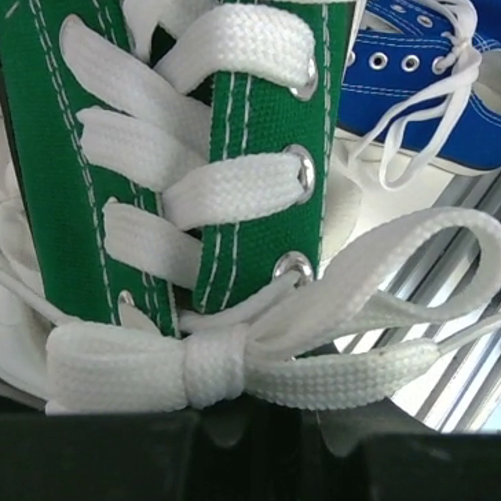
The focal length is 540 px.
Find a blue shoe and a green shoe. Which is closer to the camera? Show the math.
Blue shoe: pixel (438, 94), depth ≈ 28.4 cm
Green shoe: pixel (169, 57), depth ≈ 9.0 cm
Compare the depths: 9.0 < 28.4
Closer to the camera: green shoe
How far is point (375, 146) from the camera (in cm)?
32.1
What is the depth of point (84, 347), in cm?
8.1
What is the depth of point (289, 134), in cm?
9.0
